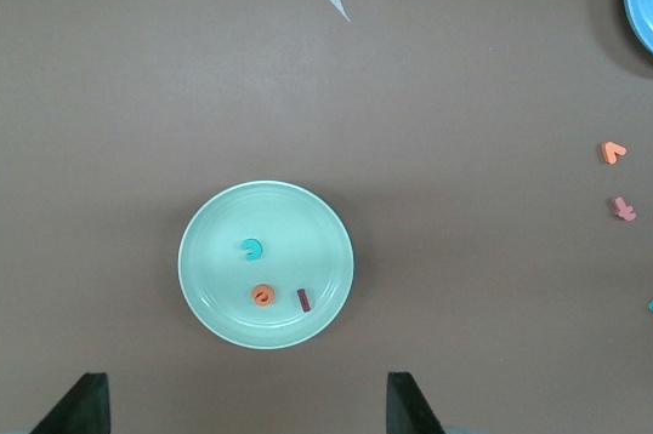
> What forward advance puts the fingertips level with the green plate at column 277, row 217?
37.5 cm or so.
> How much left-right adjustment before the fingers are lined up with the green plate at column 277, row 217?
About 0.7 cm to the right.
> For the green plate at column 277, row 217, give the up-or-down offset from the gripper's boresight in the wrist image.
Estimate: 1.6 cm up.
